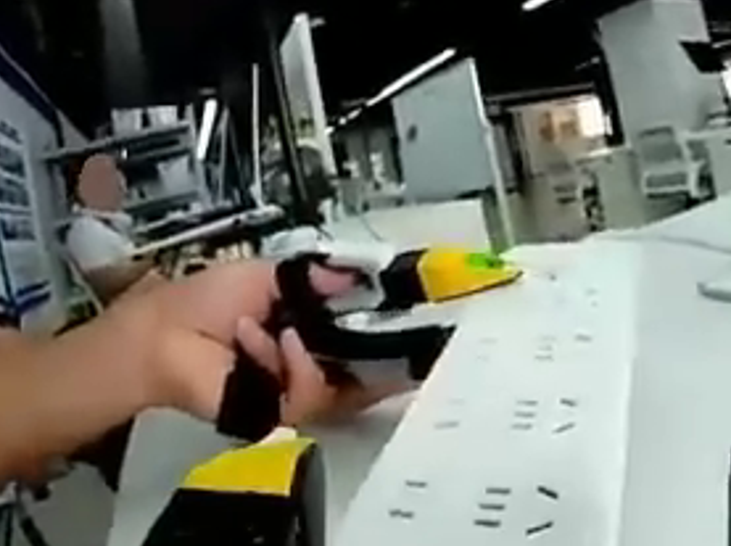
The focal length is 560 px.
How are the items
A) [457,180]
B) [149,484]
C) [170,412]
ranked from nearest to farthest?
[149,484]
[170,412]
[457,180]

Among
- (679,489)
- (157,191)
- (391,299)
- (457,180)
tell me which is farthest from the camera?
(157,191)

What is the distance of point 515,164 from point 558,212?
25.36 inches

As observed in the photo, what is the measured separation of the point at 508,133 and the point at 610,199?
146.2 centimetres

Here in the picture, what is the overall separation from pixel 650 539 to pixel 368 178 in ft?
17.550

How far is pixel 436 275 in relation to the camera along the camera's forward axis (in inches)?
10.36

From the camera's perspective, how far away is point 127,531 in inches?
9.99

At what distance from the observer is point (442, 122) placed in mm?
2655

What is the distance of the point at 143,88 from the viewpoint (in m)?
1.388

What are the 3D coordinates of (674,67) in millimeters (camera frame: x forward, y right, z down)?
(4878, 3174, -2159)

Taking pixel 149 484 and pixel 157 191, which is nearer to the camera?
pixel 149 484

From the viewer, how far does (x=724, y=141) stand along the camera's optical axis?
2975 millimetres

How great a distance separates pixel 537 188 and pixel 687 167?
192.6 cm

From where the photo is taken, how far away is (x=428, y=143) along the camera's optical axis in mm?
2849

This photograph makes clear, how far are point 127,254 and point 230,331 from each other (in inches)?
86.35

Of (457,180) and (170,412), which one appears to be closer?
(170,412)

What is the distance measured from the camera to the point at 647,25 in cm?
487.6

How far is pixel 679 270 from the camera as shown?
17.70 inches

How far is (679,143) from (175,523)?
4.018 m

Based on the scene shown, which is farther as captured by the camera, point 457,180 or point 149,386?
point 457,180

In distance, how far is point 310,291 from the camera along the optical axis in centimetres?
28.4

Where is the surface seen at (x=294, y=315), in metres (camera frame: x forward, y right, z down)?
(0.281, -0.037, 0.021)

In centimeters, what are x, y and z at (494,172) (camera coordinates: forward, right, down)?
(232.8, 55.5, -43.4)
